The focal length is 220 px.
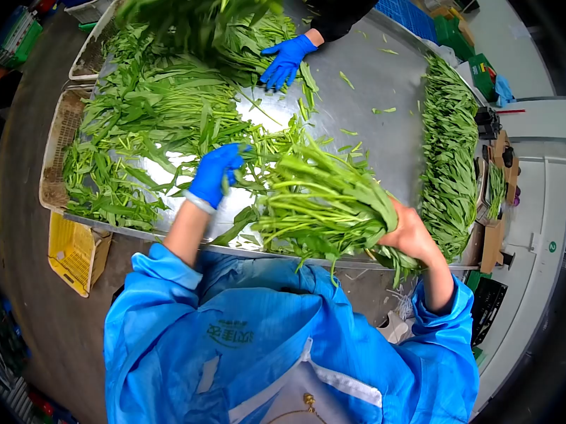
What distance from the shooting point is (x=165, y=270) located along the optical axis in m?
0.300

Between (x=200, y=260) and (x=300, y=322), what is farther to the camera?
(x=200, y=260)

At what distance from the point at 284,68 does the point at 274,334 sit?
0.606 m

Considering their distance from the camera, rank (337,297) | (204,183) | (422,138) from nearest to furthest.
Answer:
1. (204,183)
2. (337,297)
3. (422,138)

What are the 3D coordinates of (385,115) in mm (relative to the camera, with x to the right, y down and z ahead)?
(371, -347, 666)

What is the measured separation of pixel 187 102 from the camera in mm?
440

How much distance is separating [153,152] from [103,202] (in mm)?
203

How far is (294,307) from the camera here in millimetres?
261

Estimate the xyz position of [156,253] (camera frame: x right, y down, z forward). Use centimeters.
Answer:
(-21.2, 7.0, 31.5)

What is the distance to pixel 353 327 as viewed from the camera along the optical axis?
24.0cm

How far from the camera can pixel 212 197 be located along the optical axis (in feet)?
1.159

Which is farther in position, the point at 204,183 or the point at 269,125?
the point at 269,125

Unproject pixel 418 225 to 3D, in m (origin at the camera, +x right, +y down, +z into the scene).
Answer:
(0.220, 0.021, 0.304)

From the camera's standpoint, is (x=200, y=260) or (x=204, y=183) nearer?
(x=204, y=183)

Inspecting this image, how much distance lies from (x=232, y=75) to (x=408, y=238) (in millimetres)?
572

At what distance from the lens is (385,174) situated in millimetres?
695

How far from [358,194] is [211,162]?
249 mm

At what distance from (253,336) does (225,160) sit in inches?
11.22

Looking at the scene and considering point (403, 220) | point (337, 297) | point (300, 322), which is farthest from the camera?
point (337, 297)

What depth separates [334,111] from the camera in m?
0.619

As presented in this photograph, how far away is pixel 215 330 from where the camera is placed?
0.218m

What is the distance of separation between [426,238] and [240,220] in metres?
0.451

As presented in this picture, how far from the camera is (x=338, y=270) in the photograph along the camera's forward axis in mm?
1613
